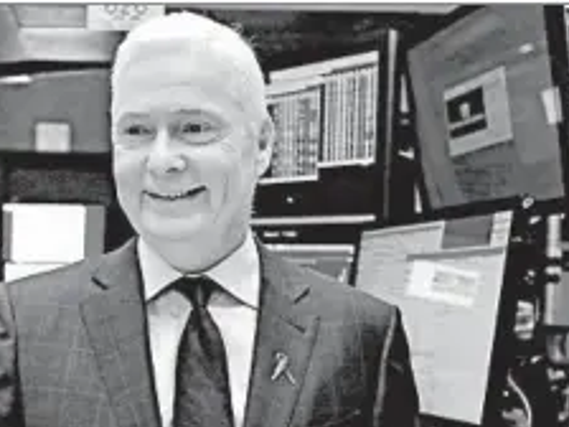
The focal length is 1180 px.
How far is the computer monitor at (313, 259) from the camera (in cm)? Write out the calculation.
Edges: (267, 247), (354, 250)
Real size: about 19.2 cm
Size in the image = sqrt((354 - 267)^2 + (250 - 247)^2) = 87 px
Depth = focal length * real size / size in the image = 1180 * 19.2 / 87 = 260.4 cm
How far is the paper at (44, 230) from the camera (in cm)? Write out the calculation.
Edges: (3, 234), (85, 234)
Real size: about 22.1 cm
Size in the image = 85 - 3 = 82 px
Depth = focal length * real size / size in the image = 1180 * 22.1 / 82 = 318.0 cm
